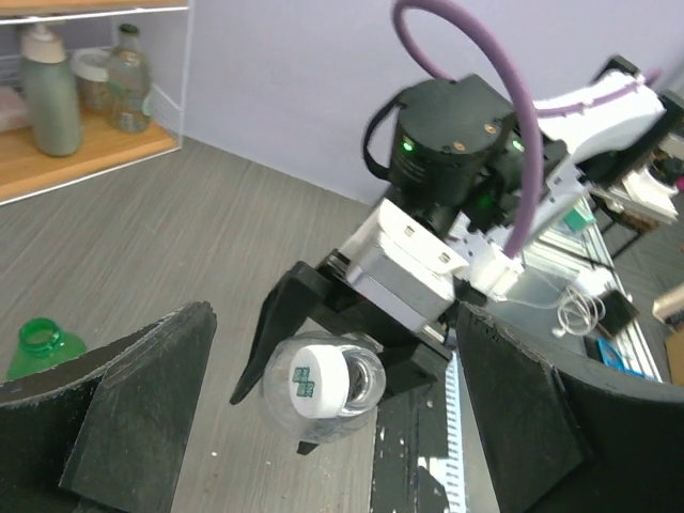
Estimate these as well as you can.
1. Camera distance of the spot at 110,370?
8.5 centimeters
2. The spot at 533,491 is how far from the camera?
9.1 centimeters
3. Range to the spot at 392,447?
54.3 centimeters
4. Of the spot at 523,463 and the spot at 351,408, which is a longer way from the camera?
The spot at 351,408
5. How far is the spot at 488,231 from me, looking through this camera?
29.6 centimeters
